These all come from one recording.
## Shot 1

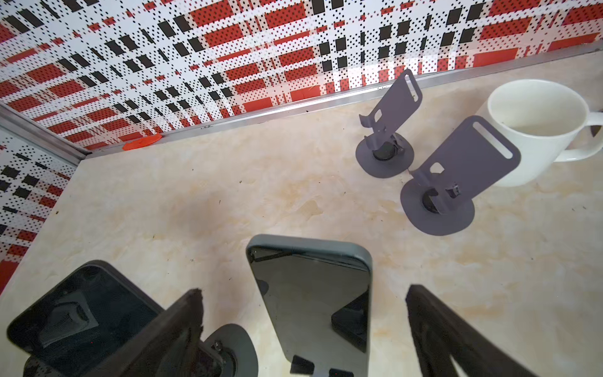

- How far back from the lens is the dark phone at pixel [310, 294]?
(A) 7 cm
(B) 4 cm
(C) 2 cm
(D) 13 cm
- (D) 13 cm
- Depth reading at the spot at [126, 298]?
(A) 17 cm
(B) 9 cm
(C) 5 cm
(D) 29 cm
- (A) 17 cm
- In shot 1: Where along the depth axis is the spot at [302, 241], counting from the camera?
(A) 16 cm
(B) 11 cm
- (B) 11 cm
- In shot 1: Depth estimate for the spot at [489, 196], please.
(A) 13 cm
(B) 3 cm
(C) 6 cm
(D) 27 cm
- (D) 27 cm
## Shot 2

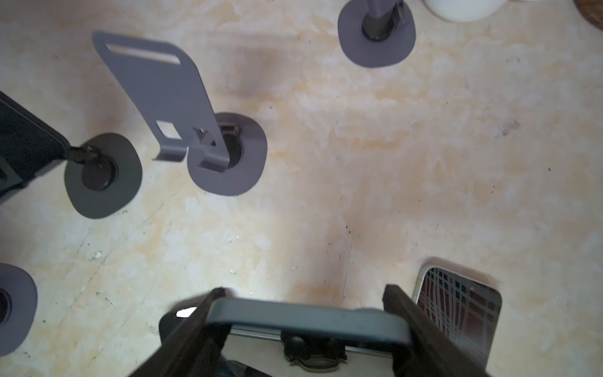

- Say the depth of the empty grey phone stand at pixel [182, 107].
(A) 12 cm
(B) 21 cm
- (A) 12 cm
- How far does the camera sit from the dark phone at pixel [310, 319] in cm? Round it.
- 7 cm
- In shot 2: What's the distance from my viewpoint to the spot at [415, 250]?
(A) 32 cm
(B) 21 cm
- (B) 21 cm
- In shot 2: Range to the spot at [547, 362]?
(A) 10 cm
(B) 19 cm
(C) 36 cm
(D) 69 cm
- (B) 19 cm
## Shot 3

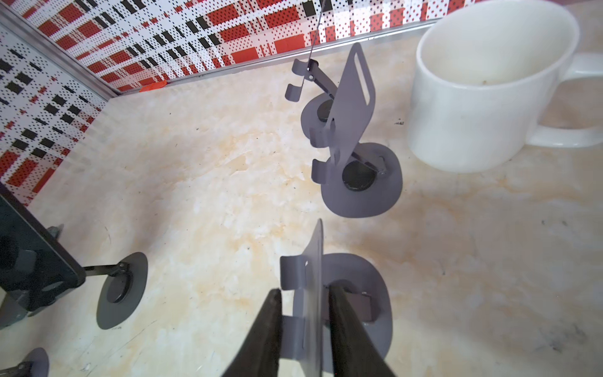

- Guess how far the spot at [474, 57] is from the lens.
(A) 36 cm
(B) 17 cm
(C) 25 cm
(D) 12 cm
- (B) 17 cm
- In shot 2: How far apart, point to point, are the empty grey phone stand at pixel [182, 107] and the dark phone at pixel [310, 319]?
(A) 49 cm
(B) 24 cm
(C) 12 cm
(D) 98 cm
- (C) 12 cm
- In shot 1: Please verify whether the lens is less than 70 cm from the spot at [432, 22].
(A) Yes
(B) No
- (A) Yes
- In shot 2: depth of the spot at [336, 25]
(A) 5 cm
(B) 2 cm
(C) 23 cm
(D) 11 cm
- (C) 23 cm
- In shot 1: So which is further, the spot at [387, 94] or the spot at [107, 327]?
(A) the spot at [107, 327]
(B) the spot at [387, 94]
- (B) the spot at [387, 94]
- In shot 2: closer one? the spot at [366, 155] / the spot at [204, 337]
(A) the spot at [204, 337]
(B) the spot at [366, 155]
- (A) the spot at [204, 337]
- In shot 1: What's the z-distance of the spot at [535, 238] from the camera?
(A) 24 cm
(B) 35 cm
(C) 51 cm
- (A) 24 cm
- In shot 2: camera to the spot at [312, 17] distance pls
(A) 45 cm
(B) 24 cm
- (B) 24 cm
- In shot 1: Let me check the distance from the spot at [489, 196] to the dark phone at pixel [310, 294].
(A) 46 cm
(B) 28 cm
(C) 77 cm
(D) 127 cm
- (B) 28 cm
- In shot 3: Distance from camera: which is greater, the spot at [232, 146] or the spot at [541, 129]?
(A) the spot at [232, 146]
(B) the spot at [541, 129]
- (A) the spot at [232, 146]
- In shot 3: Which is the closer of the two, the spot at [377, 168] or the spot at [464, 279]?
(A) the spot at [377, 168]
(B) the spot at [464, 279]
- (B) the spot at [464, 279]
